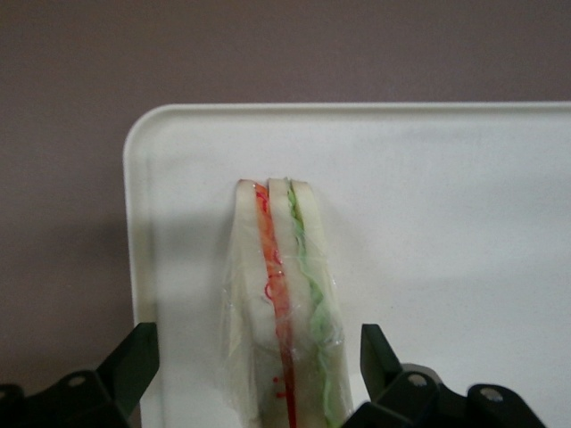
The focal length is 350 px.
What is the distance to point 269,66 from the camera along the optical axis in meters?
0.225

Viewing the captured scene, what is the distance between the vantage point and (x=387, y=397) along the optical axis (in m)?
0.096

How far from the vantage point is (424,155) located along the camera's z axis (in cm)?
23.2

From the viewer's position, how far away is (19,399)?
0.335ft

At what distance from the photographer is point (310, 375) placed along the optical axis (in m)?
0.154

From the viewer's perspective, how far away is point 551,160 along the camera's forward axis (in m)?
0.235

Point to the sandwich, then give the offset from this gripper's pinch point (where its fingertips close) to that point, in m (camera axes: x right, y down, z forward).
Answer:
(285, 313), offset (0.011, -0.007, 0.001)

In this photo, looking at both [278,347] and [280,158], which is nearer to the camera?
[278,347]

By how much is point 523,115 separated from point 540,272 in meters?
0.110

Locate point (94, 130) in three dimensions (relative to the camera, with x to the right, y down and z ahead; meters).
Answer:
(-0.128, -0.058, 0.226)

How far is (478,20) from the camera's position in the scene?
0.224 meters

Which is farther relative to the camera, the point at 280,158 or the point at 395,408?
the point at 280,158

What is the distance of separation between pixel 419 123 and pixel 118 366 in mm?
216

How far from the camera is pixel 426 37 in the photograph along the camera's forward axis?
0.225 metres

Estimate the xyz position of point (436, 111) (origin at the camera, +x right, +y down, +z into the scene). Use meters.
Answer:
(0.098, -0.071, 0.228)

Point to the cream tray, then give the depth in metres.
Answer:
(446, 223), 0.237 metres

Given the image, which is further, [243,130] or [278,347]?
[243,130]

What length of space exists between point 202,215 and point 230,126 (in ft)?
0.202

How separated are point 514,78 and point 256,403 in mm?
252
